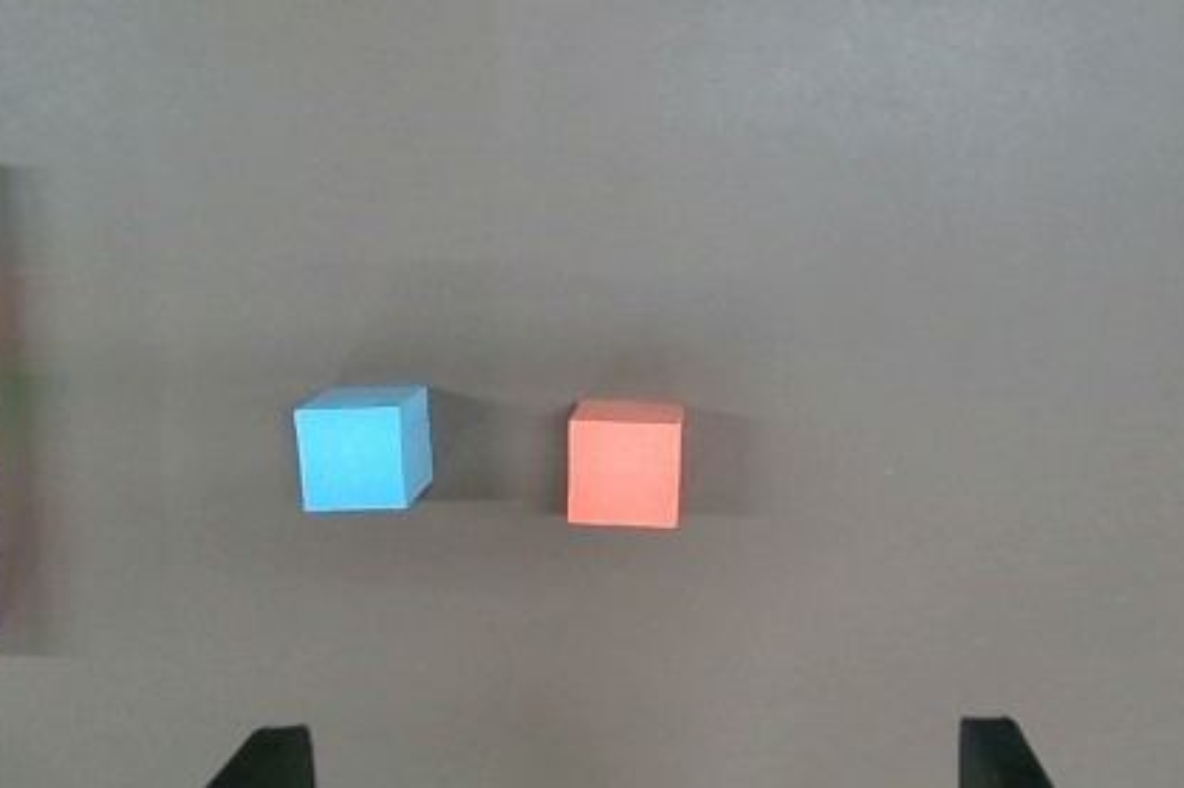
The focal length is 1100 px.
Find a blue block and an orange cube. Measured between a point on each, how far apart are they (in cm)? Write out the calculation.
Blue block: pixel (360, 436), depth ≈ 60.2 cm
Orange cube: pixel (625, 444), depth ≈ 60.6 cm
Difference in the image plane ≈ 14.6 cm
Depth difference = 60.6 - 60.2 = 0.4 cm
Total distance = √(difference in the image plane² + depth difference²) = √(14.6² + 0.4²) = 14.6 cm
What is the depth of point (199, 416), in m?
0.666
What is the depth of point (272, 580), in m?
0.683
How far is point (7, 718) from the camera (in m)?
0.700
